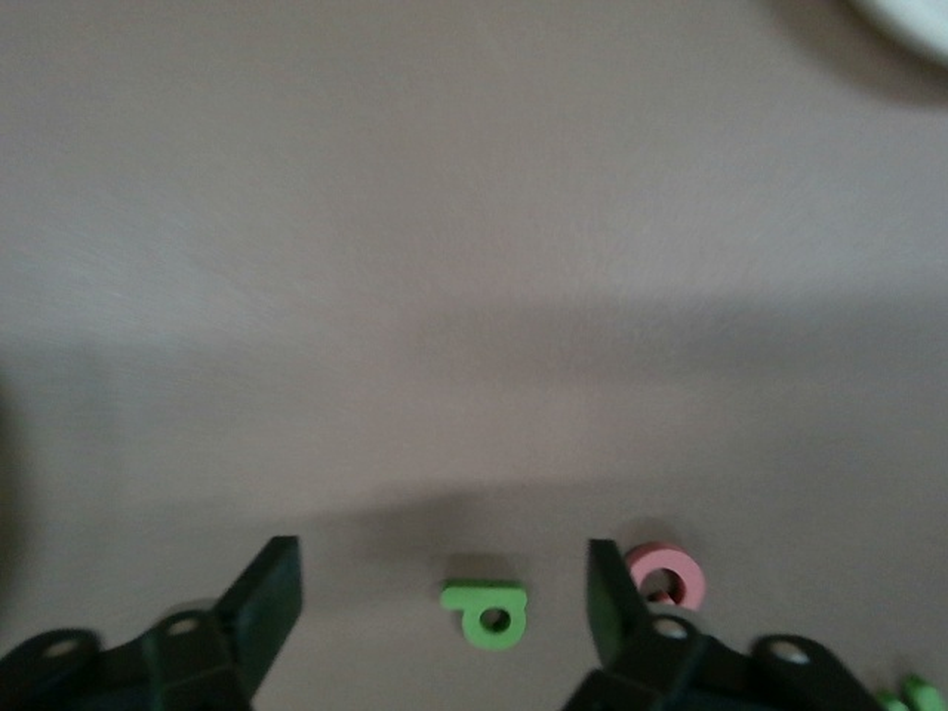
- What is the distance that the fingertips are from the green letter seen at (x=489, y=613) (centimeters)? Roughly is fine. Digits only.
= 6
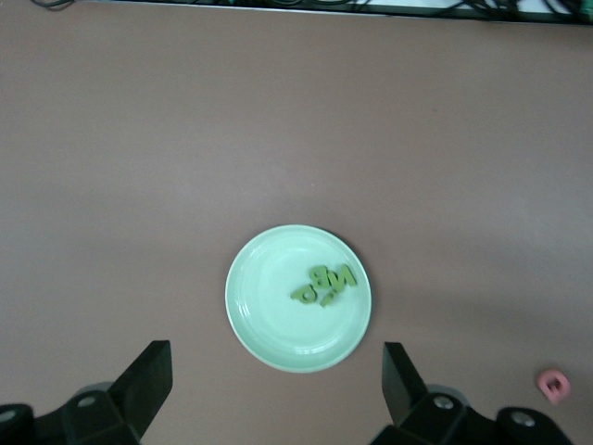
- What is the distance that the fingertips are from the green plate seen at (x=289, y=336) (centimeters)? Roughly is fine. Digits only.
= 35
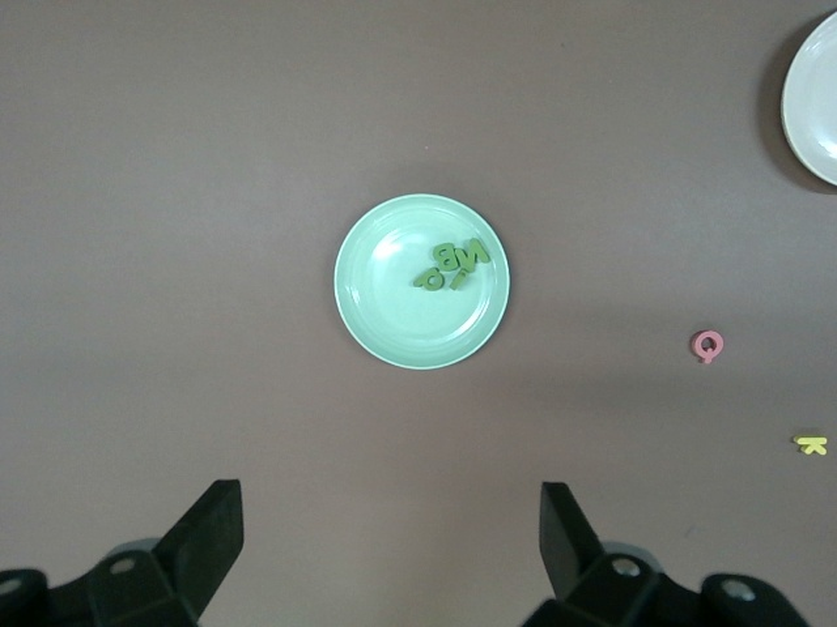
- What is the distance that the fingertips are from the green letters (centimeters)? Roughly is fine. Digits only.
= 44
